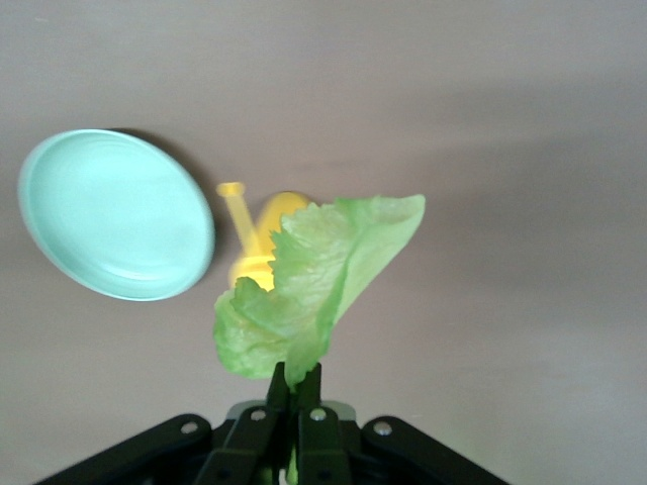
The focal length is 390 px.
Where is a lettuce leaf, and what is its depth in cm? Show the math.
Pixel: (334, 247)
Opposite edges: (234, 372), (375, 197)
Size in pixels = √((375 - 234)² + (372 - 197)²) = 225 px
Physical size ≈ 8.8 cm
Depth = focal length × physical size / size in pixels = 390 × 8.8 / 225 = 15.3 cm
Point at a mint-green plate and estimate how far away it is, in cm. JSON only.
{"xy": [113, 209], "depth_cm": 42.7}
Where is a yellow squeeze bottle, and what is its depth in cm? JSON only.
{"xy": [261, 239], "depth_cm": 32.1}
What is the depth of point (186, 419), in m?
0.113
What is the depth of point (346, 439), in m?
0.113
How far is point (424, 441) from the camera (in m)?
0.105
